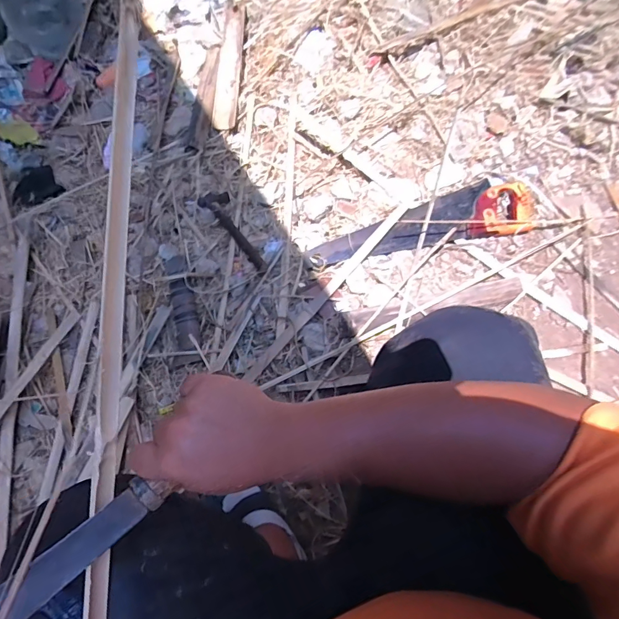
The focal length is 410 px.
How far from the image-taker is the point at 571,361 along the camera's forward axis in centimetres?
82.3

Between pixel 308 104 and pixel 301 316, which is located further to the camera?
pixel 308 104

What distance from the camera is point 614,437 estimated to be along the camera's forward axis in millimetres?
265

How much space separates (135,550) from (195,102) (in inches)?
38.47

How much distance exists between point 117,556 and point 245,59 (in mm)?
1115

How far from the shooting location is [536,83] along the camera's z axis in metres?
1.008

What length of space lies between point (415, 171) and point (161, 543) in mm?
869

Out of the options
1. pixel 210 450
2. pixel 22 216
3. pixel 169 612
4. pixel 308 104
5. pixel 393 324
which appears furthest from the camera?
pixel 308 104

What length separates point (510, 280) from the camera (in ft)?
2.878

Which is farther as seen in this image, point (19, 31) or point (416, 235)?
point (19, 31)

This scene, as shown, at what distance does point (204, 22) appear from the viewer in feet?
3.675

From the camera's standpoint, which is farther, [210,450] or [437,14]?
[437,14]

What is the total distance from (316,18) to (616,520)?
1.225m

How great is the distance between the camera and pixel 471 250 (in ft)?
2.896

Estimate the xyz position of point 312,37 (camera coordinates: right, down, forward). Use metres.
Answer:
(0.005, -0.689, 1.072)

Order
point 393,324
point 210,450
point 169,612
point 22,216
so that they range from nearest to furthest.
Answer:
1. point 210,450
2. point 169,612
3. point 393,324
4. point 22,216

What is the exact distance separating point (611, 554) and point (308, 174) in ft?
2.811

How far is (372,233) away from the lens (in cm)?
86.1

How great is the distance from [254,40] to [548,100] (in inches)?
28.95

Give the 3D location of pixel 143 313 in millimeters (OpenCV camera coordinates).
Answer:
(-333, 9, 807)

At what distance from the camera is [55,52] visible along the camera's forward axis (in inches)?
42.14

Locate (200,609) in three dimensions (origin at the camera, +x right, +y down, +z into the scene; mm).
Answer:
(-101, 278, 362)

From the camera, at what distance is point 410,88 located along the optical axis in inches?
39.96
